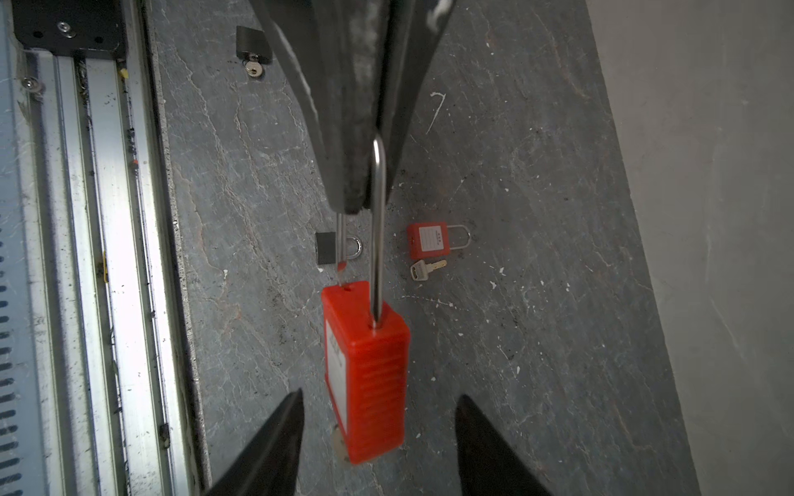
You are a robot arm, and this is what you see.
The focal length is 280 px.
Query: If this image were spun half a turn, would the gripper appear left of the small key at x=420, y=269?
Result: no
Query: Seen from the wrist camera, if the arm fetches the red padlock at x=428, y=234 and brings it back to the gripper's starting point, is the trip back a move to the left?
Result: yes
